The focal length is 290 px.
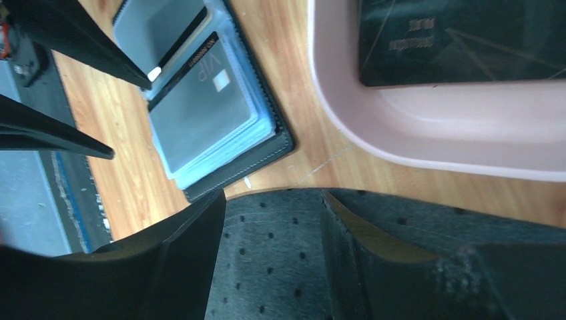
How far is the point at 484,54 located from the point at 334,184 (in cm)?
8.3

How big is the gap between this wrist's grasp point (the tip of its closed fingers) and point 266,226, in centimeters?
3.5

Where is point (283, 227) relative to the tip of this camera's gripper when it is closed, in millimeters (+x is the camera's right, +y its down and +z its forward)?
(8, 21, 20)

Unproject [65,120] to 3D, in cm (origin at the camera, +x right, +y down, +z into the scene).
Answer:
(-23.8, -4.2, 31.5)

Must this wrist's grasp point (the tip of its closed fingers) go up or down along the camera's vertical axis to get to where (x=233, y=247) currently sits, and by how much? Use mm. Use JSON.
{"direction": "down", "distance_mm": 41}

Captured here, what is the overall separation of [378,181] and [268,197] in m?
0.07

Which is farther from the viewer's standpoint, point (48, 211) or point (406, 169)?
point (48, 211)

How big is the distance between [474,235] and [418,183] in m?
0.03

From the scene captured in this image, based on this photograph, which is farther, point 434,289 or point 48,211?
point 48,211

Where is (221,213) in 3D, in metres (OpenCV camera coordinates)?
(-0.030, 0.028, 0.147)

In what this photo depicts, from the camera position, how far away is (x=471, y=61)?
9.8cm

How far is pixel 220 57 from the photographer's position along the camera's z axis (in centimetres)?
15.6

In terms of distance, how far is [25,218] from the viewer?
18.02 inches

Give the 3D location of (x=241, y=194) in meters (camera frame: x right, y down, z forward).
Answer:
(-0.025, 0.023, 0.187)

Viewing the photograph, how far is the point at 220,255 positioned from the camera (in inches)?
7.88

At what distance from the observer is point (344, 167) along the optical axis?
0.14 m

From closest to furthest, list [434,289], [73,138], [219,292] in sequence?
1. [434,289]
2. [73,138]
3. [219,292]

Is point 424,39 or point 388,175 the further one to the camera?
point 388,175

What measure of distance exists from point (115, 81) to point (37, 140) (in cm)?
10.1

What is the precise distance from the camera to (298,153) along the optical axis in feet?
0.52

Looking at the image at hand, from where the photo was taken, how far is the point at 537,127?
0.313ft

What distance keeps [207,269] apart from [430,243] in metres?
0.10

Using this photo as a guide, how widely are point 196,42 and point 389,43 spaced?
0.11 meters

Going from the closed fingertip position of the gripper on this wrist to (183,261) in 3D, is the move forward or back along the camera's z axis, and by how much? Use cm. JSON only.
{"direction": "back", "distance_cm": 5.9}

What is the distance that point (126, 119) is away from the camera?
24.7 centimetres

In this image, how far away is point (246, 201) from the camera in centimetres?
18.4

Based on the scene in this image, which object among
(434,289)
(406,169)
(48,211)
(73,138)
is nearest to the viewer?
(434,289)
